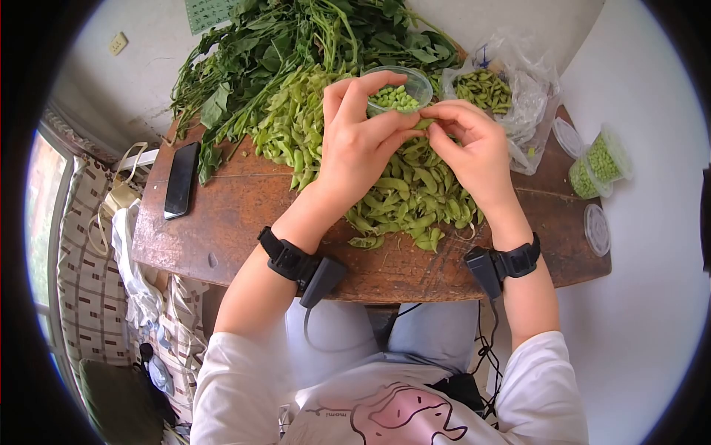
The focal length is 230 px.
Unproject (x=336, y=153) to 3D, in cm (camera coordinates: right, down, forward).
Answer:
(-3.2, -6.1, 19.9)

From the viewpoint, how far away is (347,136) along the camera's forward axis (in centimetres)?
18.6

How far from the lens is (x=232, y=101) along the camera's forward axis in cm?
34.8

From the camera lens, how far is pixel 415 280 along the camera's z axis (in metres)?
0.290

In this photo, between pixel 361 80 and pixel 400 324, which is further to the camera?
pixel 400 324

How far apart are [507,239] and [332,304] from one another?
385 mm

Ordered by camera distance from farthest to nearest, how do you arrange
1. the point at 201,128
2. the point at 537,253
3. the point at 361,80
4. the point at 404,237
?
the point at 201,128
the point at 404,237
the point at 537,253
the point at 361,80

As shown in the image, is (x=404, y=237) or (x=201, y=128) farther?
(x=201, y=128)

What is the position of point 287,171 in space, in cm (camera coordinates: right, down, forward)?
(-13.0, -7.6, 32.9)

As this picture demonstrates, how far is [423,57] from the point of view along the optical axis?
343 mm

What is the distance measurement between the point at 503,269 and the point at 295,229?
0.253 m

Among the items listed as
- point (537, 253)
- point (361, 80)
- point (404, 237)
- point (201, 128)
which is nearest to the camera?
point (361, 80)

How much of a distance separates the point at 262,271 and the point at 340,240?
11.3cm

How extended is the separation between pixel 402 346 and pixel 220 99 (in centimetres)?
64.8

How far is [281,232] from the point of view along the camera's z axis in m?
0.235

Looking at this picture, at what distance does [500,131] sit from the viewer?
0.185m

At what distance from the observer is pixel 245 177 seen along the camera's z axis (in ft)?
1.069

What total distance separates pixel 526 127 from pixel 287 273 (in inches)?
18.73

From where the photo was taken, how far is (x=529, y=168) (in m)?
0.305

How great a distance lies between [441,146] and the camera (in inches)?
8.44

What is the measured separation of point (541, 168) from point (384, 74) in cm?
38.2

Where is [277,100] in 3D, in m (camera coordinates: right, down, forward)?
(-0.157, -0.202, 0.317)
